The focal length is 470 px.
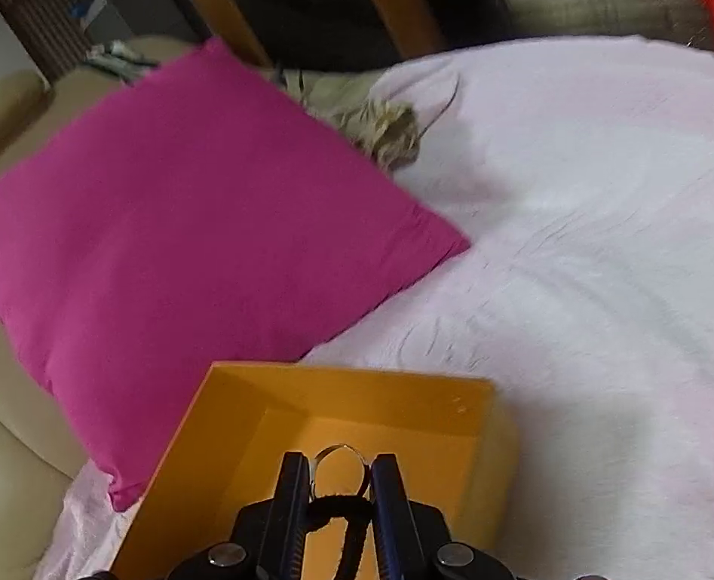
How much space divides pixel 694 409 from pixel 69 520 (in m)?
0.512

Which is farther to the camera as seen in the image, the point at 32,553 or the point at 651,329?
the point at 32,553

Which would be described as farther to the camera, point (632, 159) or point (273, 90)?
point (273, 90)

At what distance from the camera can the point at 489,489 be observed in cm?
18.6

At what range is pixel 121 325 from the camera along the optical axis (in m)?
0.313

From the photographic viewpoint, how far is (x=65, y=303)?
12.38 inches

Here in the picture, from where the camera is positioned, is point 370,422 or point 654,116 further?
point 654,116

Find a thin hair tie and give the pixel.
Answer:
(338, 541)

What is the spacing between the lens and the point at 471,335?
316mm

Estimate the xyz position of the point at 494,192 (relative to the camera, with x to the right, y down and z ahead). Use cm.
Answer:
(14.0, -10.2, 45.6)

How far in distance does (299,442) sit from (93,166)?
0.292 metres

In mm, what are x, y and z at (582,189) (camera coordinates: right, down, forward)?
(213, -100, 398)

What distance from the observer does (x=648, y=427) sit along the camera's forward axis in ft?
0.668

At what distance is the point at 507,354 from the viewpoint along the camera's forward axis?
0.288m

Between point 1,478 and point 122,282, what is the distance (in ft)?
0.882

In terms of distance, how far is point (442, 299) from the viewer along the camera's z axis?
360 millimetres

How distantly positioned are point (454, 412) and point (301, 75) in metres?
0.682

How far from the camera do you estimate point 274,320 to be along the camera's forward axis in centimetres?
34.5
